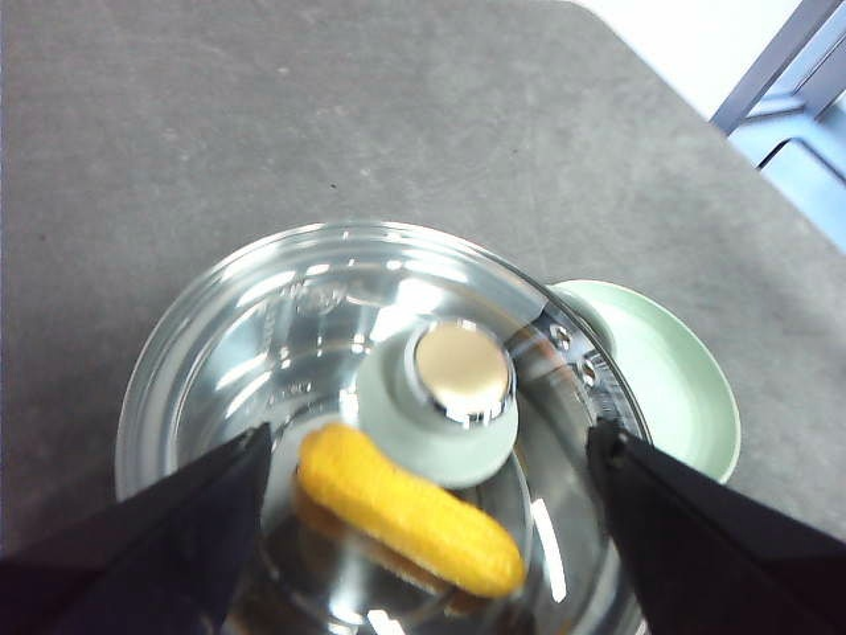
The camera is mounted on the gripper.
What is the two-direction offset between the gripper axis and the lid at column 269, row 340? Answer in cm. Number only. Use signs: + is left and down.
(8.7, 5.1)
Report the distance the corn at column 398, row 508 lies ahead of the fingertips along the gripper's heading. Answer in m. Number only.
0.118
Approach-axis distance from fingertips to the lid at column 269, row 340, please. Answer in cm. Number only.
17.9
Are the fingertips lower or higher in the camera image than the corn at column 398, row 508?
higher
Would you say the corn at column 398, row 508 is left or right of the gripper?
left
